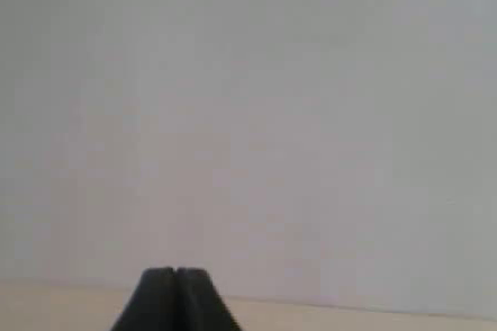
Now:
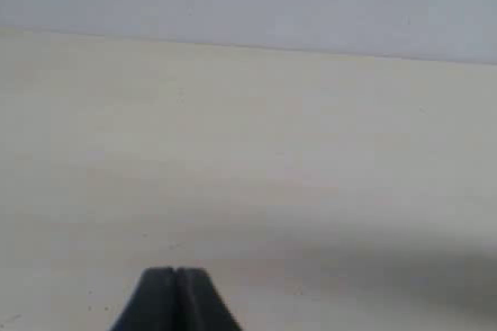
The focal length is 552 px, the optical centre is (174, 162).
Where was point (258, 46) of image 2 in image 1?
hidden
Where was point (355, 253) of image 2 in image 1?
out of view
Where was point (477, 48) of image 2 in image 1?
[383, 299]
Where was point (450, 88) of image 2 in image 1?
out of view
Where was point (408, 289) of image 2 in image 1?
out of view
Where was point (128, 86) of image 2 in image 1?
out of view
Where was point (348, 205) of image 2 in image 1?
out of view
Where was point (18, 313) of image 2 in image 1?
out of view
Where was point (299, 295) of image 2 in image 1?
out of view
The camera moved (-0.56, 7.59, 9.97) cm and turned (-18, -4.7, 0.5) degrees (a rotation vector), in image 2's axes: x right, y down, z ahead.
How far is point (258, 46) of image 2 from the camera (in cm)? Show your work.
Same point in image 1: hidden, so can't triangulate
Estimated depth: about 66.5 cm
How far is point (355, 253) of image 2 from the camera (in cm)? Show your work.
Same point in image 1: out of view, so can't triangulate
Estimated depth: about 39.0 cm
